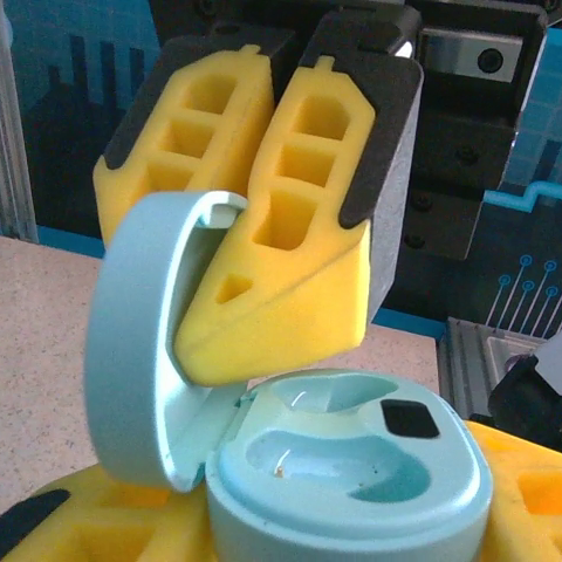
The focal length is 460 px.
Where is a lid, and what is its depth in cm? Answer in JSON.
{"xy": [142, 338], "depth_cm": 5.3}
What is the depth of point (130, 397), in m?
0.05
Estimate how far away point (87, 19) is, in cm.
60.4
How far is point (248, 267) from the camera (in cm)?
7.6
